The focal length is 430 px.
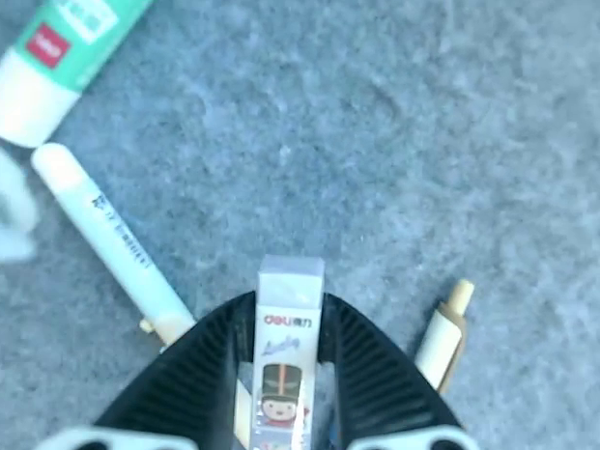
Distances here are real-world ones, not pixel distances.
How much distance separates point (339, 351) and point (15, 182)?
0.119m

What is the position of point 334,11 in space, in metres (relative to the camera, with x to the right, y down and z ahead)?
(0.011, -0.065, 0.131)

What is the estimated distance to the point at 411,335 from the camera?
155mm

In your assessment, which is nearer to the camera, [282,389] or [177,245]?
[282,389]

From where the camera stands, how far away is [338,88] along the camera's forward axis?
13.7 centimetres

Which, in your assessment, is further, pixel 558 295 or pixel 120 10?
pixel 558 295

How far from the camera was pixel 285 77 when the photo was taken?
0.447 ft

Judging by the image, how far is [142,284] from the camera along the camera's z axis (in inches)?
5.55

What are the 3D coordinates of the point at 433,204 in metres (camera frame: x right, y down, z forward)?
(0.044, -0.007, 0.144)

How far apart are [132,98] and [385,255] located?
0.097 metres

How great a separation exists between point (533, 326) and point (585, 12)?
0.104 m

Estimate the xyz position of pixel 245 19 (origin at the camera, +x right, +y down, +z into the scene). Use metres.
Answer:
(-0.016, -0.062, 0.133)

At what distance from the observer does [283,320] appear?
0.114 metres

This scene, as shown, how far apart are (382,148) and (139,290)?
0.296 feet

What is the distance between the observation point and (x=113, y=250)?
0.139 m

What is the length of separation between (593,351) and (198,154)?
0.511 ft

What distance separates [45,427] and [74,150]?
0.105m

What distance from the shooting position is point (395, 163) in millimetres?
141

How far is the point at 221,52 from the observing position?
0.135 metres

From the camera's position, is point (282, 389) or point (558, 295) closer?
point (282, 389)

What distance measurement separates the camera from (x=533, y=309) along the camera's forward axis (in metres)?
0.152
